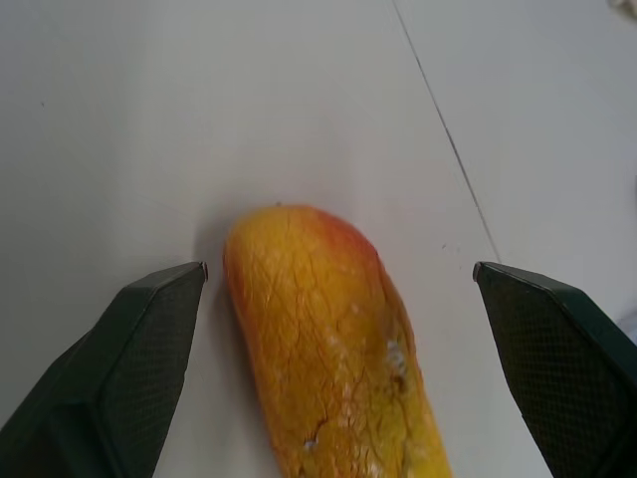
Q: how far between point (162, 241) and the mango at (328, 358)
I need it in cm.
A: Roughly 6.5 cm
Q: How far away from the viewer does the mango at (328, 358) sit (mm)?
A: Roughly 89 mm
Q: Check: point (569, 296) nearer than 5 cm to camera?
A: No
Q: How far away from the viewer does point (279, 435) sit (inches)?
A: Roughly 3.6 in
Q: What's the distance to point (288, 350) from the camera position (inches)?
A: Roughly 3.6 in
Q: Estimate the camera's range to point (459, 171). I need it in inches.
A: Roughly 8.5 in
